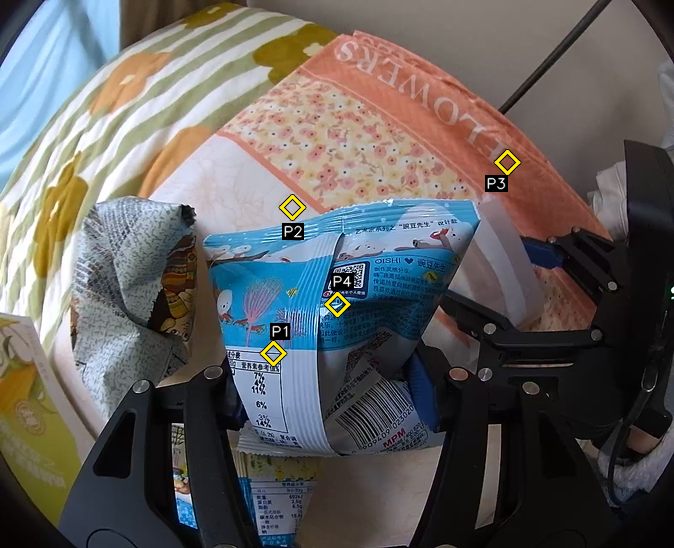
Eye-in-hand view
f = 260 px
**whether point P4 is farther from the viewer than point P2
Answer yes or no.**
No.

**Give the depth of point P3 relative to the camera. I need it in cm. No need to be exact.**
16 centimetres.

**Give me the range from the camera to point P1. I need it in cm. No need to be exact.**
8 centimetres.

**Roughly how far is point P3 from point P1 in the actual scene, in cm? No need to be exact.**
21 centimetres.

